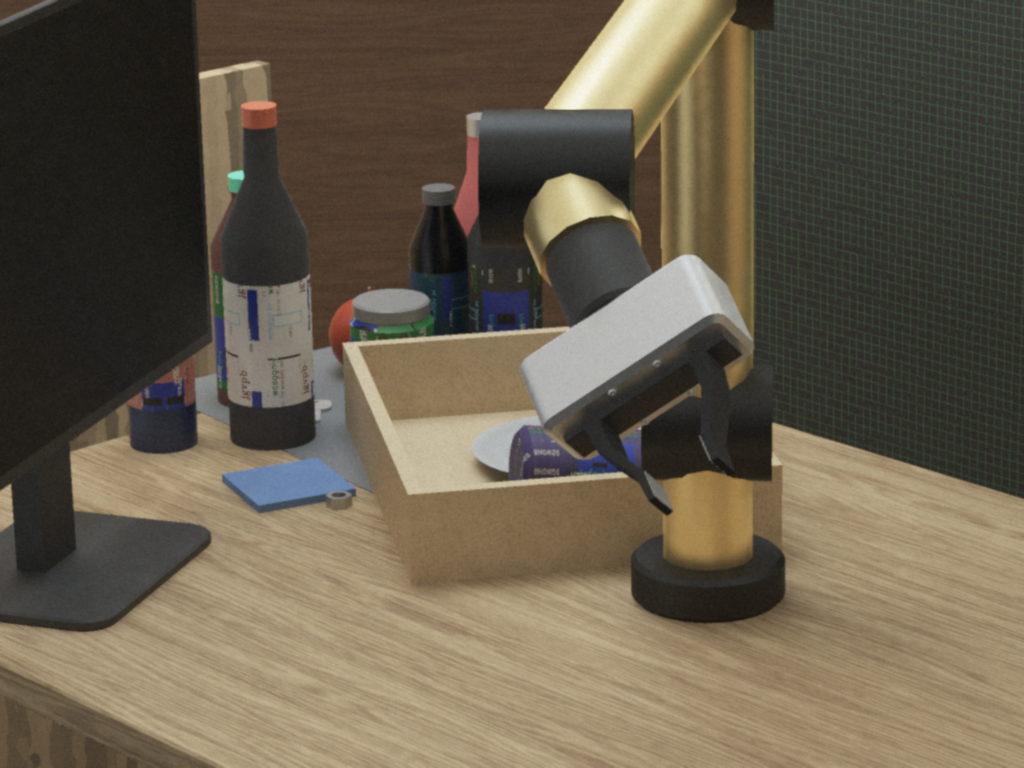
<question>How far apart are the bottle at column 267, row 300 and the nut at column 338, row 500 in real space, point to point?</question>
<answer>Around 0.21 m.</answer>
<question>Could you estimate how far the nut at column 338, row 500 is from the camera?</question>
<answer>The nut at column 338, row 500 sits about 2.85 m away.</answer>
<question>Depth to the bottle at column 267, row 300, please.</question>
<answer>2.95 m.</answer>
